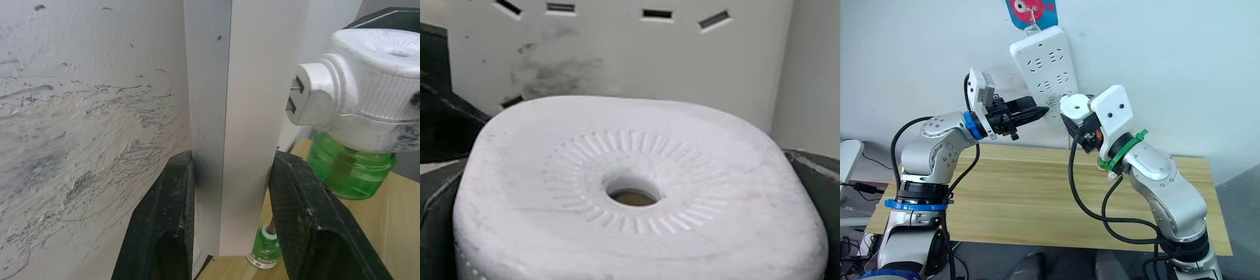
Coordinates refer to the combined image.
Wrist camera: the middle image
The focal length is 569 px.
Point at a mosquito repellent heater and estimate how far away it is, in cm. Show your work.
Location: (638, 247)
Endpoints: (458, 276), (823, 276)
Size in the image = 823 - 458 = 365 px
True size ≈ 4.9 cm
Distance from the camera = focal length × true size / size in the image = 569 × 4.9 / 365 = 7.6 cm
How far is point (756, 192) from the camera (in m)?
0.085
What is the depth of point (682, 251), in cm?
7.2
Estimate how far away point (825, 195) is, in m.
0.087
